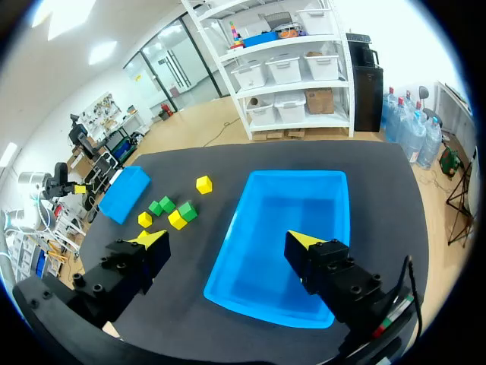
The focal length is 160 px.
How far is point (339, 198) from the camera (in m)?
0.23
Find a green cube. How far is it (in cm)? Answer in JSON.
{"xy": [187, 212], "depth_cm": 35.3}
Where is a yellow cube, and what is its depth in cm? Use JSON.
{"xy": [203, 182], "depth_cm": 39.7}
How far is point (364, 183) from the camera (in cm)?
24.7
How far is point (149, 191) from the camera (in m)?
0.54
